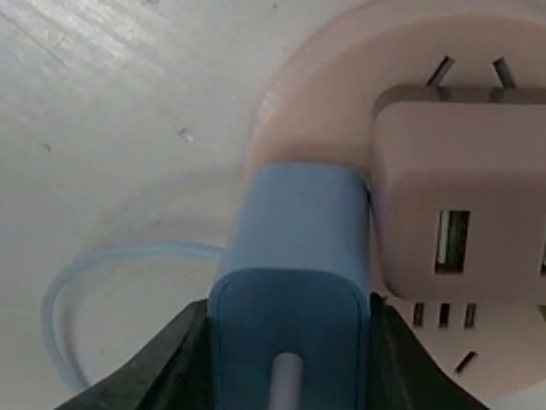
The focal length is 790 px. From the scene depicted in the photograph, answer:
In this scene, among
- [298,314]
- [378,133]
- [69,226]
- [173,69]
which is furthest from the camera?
[69,226]

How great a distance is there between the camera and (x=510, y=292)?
13.9 centimetres

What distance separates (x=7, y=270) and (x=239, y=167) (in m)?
0.073

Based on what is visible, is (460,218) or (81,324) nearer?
(460,218)

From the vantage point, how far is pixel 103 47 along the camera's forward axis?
0.640 ft

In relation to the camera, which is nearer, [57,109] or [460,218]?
[460,218]

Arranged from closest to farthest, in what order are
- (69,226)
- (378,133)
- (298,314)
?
(298,314), (378,133), (69,226)

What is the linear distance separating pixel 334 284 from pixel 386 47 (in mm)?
70

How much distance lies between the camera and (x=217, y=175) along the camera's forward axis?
0.683ft

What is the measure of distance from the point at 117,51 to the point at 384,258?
9.4 centimetres

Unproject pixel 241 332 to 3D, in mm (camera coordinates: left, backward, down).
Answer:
(5, -134, 22)

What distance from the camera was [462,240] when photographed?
13.7 cm

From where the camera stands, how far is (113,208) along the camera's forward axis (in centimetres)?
21.4

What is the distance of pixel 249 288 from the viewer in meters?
0.131

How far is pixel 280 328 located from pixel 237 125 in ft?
0.266

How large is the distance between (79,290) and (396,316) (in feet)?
0.401

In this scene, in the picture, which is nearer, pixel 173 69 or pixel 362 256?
pixel 362 256

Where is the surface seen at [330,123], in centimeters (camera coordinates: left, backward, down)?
(-1.3, -18.3, -1.9)

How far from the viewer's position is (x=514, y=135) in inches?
5.60

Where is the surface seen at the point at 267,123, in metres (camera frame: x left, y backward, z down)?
(0.001, -0.189, -0.019)

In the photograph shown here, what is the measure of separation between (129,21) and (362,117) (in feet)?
0.199

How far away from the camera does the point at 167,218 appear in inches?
8.43

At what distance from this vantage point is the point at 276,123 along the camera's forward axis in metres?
0.186
